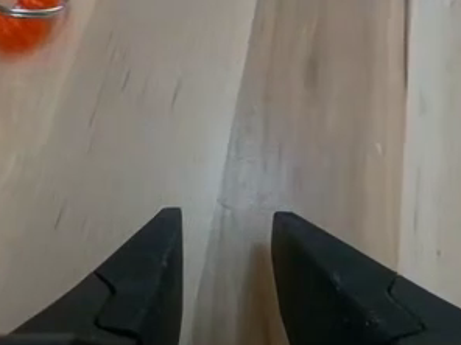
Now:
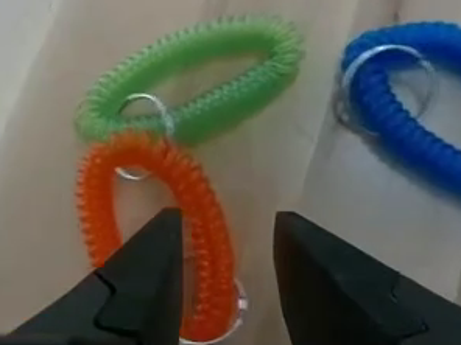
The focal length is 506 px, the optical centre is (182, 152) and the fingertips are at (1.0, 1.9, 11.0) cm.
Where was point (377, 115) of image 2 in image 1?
out of view
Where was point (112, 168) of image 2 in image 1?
out of view
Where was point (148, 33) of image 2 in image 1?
out of view
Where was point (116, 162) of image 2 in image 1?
out of view
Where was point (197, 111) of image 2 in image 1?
out of view
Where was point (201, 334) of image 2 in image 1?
[31, 4]
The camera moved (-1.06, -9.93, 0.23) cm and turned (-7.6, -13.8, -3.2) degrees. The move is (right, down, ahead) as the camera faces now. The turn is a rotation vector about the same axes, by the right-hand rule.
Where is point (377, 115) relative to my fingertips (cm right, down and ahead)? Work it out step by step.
Same point in image 1: out of view, so can't triangulate
Depth ≈ 13.3 cm
Right of the camera = (x - centre x) · depth / focal length = (377 - 182) · 13.3 / 506 = 5.1 cm
Down from the camera = (y - centre y) · depth / focal length = (115 - 152) · 13.3 / 506 = -1.0 cm
Offset = (right, down, depth) - fingertips = (5.1, -1.0, 13.3) - (1.0, 1.9, 11.0) = (4.1, -2.9, 2.3) cm
Between the fingers? no
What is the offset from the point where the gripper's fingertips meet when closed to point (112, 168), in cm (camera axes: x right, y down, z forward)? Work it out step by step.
Same point in image 1: out of view, so can't triangulate
Depth ≈ 13.6 cm
Right of the camera = (x - centre x) · depth / focal length = (112 - 182) · 13.6 / 506 = -1.9 cm
Down from the camera = (y - centre y) · depth / focal length = (168 - 152) · 13.6 / 506 = 0.4 cm
Offset = (right, down, depth) - fingertips = (-1.9, 0.4, 13.6) - (1.0, 1.9, 11.0) = (-2.9, -1.5, 2.6) cm
Between the fingers? no
